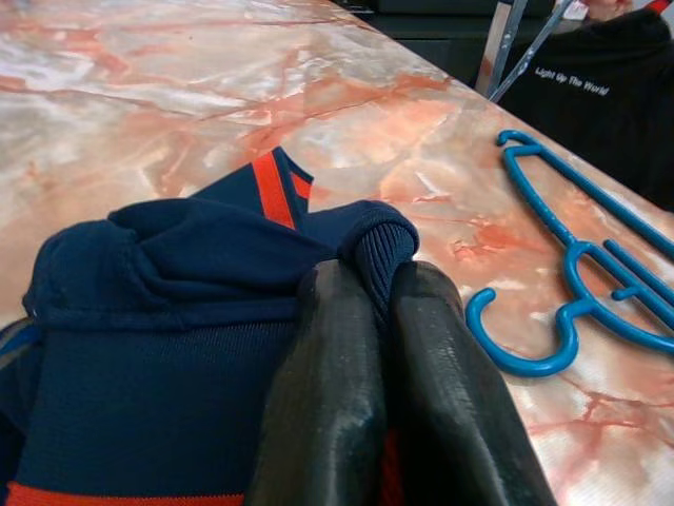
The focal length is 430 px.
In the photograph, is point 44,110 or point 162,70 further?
point 162,70

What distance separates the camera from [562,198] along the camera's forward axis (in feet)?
1.030

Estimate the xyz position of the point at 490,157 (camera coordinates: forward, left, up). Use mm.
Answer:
(349, -121, 77)

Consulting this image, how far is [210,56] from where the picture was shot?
0.443 meters

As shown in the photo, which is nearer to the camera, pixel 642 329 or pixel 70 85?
pixel 642 329

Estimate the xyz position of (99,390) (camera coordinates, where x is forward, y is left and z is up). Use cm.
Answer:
(10.9, 6.2, -3.5)

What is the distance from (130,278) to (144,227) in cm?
1.9

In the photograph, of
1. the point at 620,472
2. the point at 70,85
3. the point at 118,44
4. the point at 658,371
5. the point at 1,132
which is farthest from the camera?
the point at 118,44

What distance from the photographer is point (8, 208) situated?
0.238 metres

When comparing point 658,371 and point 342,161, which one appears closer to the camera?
point 658,371

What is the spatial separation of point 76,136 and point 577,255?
1.121 feet

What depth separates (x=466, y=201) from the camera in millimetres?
295

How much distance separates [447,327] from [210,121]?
12.56 inches

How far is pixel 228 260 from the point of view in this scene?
4.71 inches

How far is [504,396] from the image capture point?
60 mm

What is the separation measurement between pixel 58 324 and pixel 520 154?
344 mm

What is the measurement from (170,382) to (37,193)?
0.678 ft

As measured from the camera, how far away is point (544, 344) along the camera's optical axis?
8.28 inches

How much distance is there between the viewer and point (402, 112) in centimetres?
39.5

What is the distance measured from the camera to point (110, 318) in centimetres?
11.4

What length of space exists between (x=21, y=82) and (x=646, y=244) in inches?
19.24

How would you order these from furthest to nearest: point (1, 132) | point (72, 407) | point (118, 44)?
point (118, 44)
point (1, 132)
point (72, 407)

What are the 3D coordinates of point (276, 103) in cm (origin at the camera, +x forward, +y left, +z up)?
(37.6, 5.7, 13.0)
